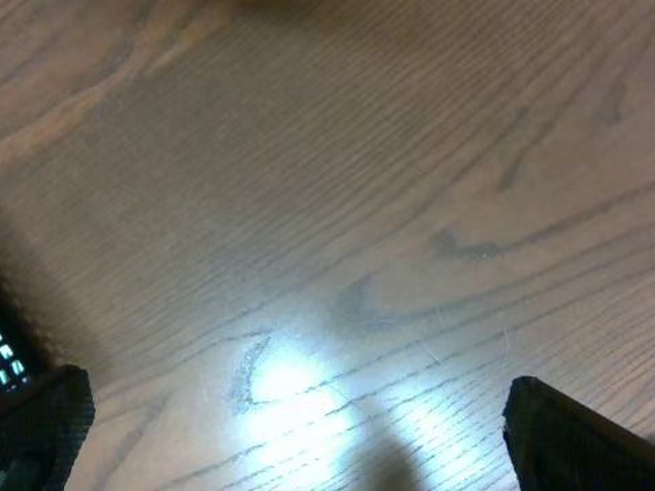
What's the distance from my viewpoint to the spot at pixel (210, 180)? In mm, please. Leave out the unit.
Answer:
279
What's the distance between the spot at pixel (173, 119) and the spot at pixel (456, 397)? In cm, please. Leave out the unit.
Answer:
26.3
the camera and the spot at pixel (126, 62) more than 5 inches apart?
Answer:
Yes
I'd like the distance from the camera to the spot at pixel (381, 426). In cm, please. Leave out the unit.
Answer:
31.1
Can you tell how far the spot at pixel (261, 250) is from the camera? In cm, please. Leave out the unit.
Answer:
28.8
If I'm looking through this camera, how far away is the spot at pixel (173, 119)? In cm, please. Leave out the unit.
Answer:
27.2
